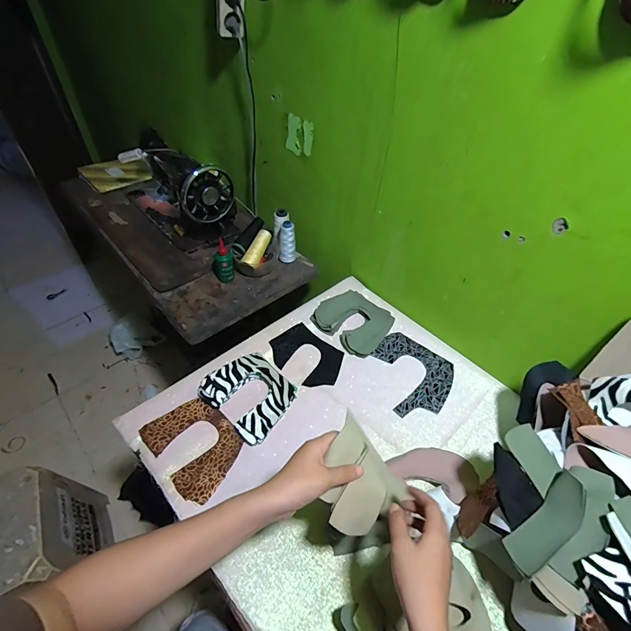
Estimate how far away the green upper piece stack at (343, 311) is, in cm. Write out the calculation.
Opposite edges: (320, 302), (377, 347)
Physical size: about 16.5 cm
Size in the image = sqrt((377 - 320)^2 + (347 - 302)^2) = 73 px
Focal length: about 350 px
Distance from the camera = focal length * physical size / size in the image = 350 * 16.5 / 73 = 79.1 cm
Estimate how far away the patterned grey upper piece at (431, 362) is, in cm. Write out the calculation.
Opposite edges: (402, 333), (402, 417)
Physical size: about 17.6 cm
Size in the image = 417 - 333 = 84 px
Distance from the camera = focal length * physical size / size in the image = 350 * 17.6 / 84 = 73.3 cm
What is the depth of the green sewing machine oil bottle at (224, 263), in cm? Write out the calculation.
Opposite edges: (219, 237), (225, 283)
Physical size: about 11.6 cm
Size in the image = sqrt((225 - 219)^2 + (283 - 237)^2) = 46 px
Distance from the camera = focal length * physical size / size in the image = 350 * 11.6 / 46 = 88.3 cm
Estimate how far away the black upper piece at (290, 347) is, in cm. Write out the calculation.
Opposite edges: (271, 339), (334, 384)
Physical size: about 16.5 cm
Size in the image = sqrt((334 - 271)^2 + (384 - 339)^2) = 77 px
Distance from the camera = focal length * physical size / size in the image = 350 * 16.5 / 77 = 75.0 cm
